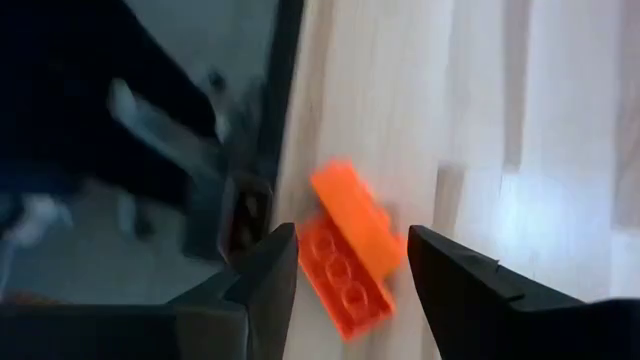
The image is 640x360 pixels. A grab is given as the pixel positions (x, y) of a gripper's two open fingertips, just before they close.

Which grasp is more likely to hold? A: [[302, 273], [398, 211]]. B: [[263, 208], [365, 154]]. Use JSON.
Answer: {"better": "A", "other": "blocked"}

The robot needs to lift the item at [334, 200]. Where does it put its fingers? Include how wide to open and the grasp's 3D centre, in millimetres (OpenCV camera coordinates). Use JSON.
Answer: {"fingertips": [[299, 278], [405, 213]], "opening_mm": 77, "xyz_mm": [16, 39, 197]}

